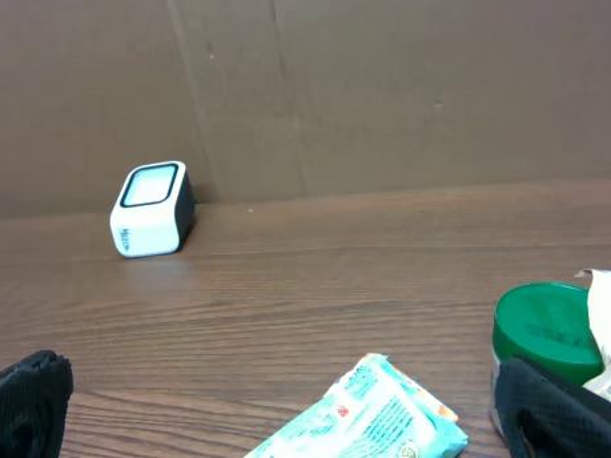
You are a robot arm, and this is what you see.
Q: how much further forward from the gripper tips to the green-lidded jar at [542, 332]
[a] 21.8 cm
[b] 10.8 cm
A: b
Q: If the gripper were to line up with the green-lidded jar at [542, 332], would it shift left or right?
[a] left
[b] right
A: b
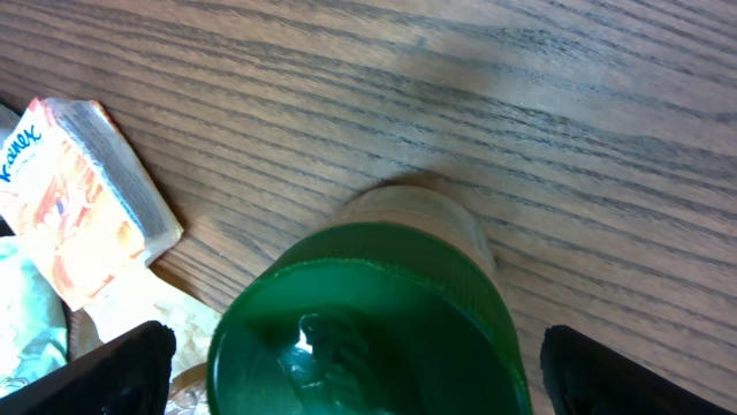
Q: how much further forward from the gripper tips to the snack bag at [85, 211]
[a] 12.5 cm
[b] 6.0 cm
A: b
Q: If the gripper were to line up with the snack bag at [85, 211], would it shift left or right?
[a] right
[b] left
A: b
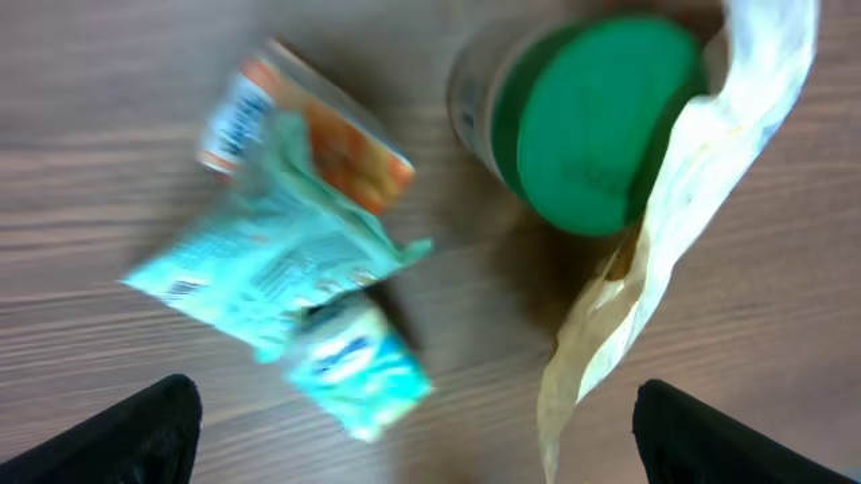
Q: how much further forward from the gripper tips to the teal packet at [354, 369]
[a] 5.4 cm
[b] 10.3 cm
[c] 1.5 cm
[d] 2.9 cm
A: b
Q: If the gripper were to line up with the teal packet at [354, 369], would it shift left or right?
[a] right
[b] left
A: b
